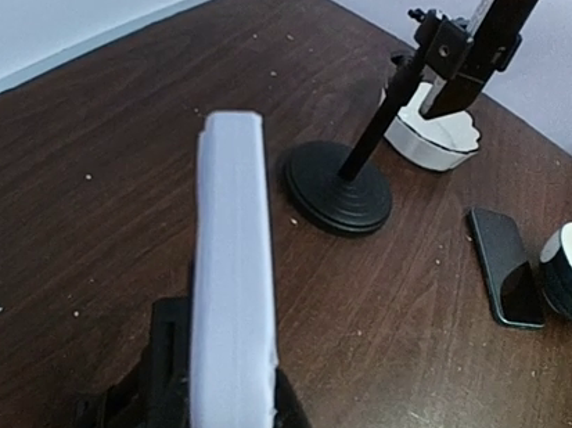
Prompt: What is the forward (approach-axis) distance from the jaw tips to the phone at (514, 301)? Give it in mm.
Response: 230 mm.

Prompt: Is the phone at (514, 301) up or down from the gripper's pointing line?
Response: Down.

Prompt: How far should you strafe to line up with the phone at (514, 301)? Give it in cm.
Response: Right by 28.5 cm.

